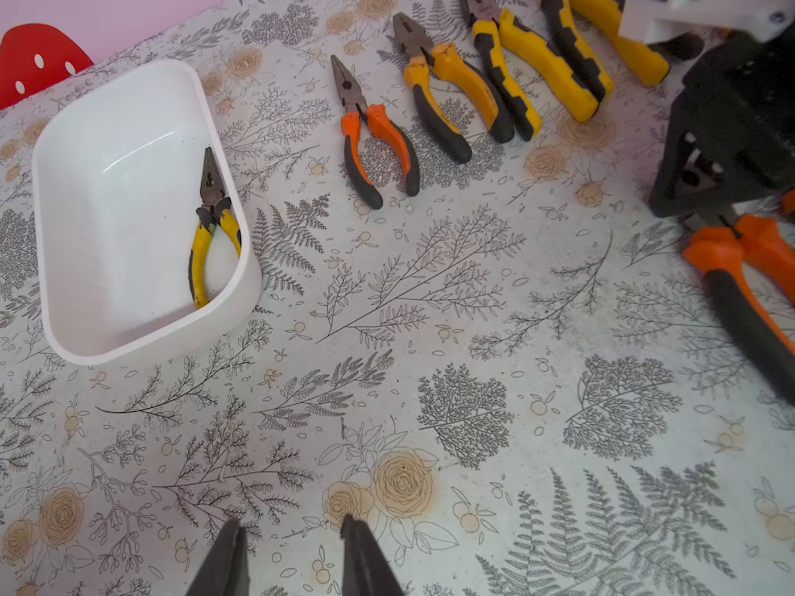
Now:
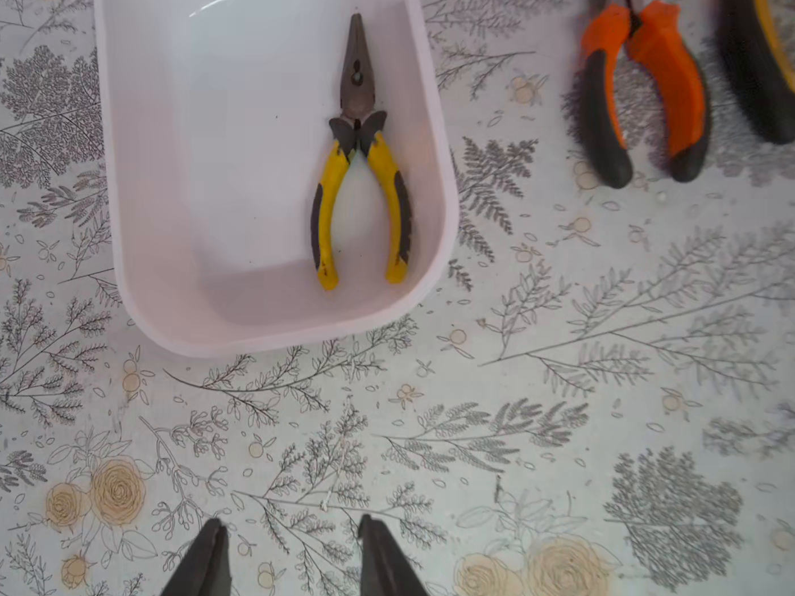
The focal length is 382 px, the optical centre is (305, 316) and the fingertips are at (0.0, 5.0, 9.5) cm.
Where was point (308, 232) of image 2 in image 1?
[188, 281]
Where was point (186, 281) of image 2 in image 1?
[107, 336]
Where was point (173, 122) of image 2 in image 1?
[95, 236]
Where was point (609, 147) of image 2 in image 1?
[364, 186]
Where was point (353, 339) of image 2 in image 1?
[229, 347]
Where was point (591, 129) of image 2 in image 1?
[354, 179]
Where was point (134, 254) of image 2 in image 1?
[61, 322]
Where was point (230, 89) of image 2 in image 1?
[133, 208]
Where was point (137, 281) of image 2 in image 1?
[65, 340]
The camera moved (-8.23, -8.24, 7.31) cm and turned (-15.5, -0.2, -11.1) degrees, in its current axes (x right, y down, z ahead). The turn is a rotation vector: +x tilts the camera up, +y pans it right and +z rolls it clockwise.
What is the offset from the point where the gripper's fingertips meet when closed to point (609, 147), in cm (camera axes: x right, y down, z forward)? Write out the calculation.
Match in image 1: (364, 186)
Lens distortion: small
Without the rotation = (364, 186) rotated by (15.5, 0.2, 11.1) degrees = (412, 73)
Disparity in x = 412 − 609 = -197 px
Pixels from centre = 412 − 305 = 107 px
Depth = (focal length × move right − pixels from centre × move ahead) / disparity = (382 × (-8.23) − 107 × 7.31) / (-197) = (-3143.86 − 782.17) / (-197) = -3926.03 / (-197) = 19.9 cm
Right of the camera ≈ 15.9 cm
Down from the camera ≈ -8.3 cm
From the fingertips = (right, down, depth) − fingertips = (15.9, -8.3, 19.9) − (0.0, 5.0, 9.5) = (15.9, -13.3, 10.4) cm
Between the fingers? no
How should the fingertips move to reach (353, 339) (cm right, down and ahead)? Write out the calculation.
Match in image 1: (229, 347)
Lens distortion: small
Without the rotation = (229, 347) rotated by (15.5, 0.2, 11.1) degrees = (234, 228)
Disparity in x = 234 − 353 = -119 px
Pixels from centre = 234 − 305 = -71 px
Depth = (focal length × move right − pixels from centre × move ahead) / disparity = (382 × (-8.23) − (-71) × 7.31) / (-119) = (-3143.86 − (-519.01)) / (-119) = -2624.85 / (-119) = 22.1 cm
Right of the camera = (x − centre x) × depth / focal length = (353 − 305) × 22.1 / 382 = 2.8 cm
Down from the camera = (y − centre y) × depth / focal length = (339 − 316) × 22.1 / 382 = 1.3 cm
From the fingertips = (right, down, depth) − fingertips = (2.8, 1.3, 22.1) − (0.0, 5.0, 9.5) = (2.8, -3.7, 12.6) cm
Between the fingers? no
